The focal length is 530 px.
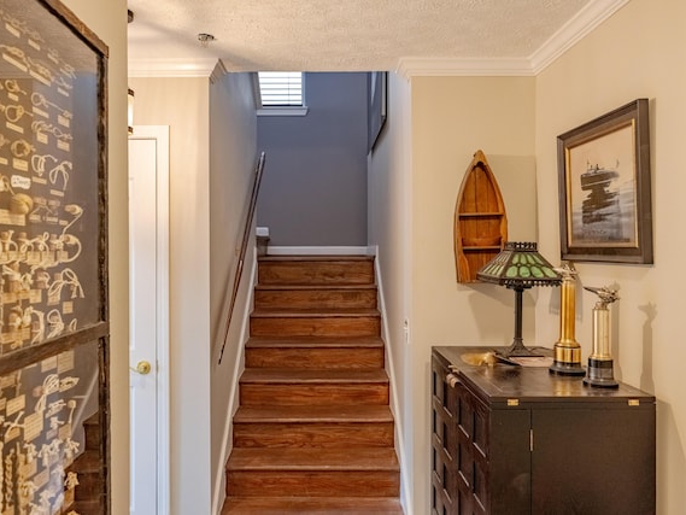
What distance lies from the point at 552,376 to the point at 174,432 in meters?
1.78

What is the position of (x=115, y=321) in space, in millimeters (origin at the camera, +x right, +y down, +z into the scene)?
(-576, 161, 1322)

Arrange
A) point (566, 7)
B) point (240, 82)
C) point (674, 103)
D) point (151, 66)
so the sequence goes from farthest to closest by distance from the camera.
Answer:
point (240, 82) → point (151, 66) → point (566, 7) → point (674, 103)

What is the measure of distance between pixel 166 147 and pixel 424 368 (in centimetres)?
166

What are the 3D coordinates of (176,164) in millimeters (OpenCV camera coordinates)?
(-814, -454, 2567)

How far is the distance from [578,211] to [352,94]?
12.5ft

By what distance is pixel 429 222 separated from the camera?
8.56ft

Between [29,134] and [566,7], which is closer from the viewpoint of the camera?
[29,134]

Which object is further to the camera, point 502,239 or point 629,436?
point 502,239

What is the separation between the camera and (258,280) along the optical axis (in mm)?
4441

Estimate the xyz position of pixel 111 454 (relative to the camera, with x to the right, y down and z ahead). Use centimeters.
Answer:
(-57, 48, 128)

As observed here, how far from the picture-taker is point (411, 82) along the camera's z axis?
2618mm

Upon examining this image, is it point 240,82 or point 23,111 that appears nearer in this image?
point 23,111

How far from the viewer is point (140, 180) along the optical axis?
8.38ft

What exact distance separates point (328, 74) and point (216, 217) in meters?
3.22

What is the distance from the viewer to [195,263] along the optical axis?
257 centimetres

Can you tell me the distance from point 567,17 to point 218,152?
1.75m

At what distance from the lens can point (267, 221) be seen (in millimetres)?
5486

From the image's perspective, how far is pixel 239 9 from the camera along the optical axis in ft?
6.54

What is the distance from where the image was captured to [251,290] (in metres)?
4.04

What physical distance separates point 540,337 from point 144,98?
2.26m

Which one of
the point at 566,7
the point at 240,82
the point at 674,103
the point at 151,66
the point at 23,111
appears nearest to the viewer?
the point at 23,111

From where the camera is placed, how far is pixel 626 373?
184 cm
